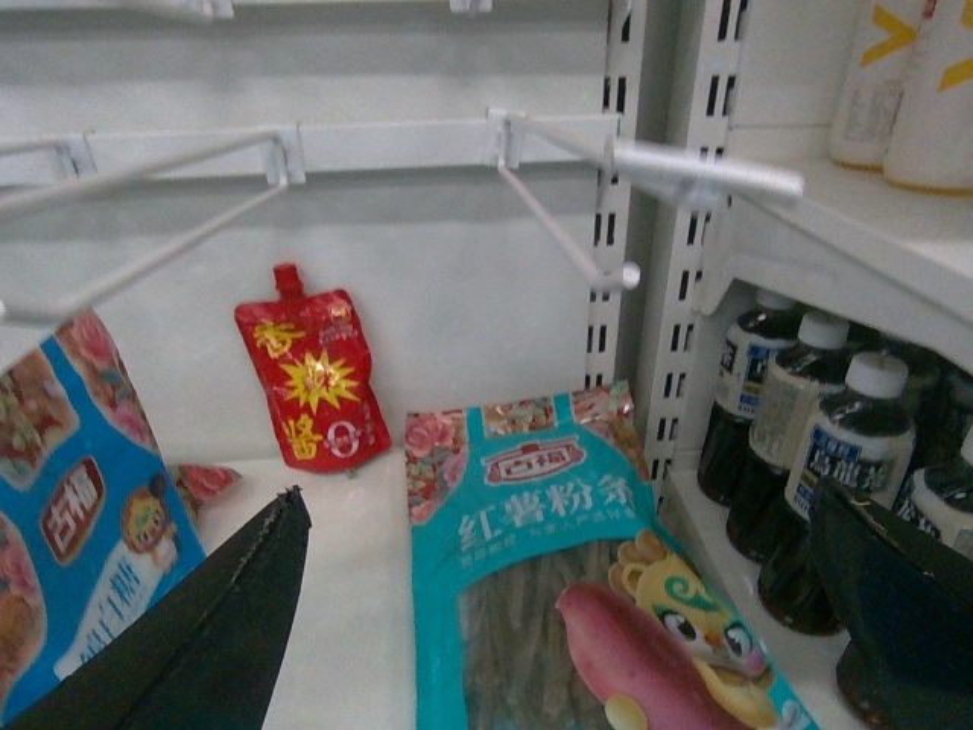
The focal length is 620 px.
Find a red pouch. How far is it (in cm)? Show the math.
Location: (312, 382)
Edges: (278, 264), (349, 468)
Apparent size = sqrt((349 - 278)**2 + (468 - 264)**2) = 216 px
True size ~ 17.5 cm
Distance = focal length * true size / apparent size = 620 * 17.5 / 216 = 50.2 cm
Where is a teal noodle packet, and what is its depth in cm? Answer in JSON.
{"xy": [578, 578], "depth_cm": 36.1}
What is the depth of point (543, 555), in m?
0.382
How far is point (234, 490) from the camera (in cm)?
50.6
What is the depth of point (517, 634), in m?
0.345
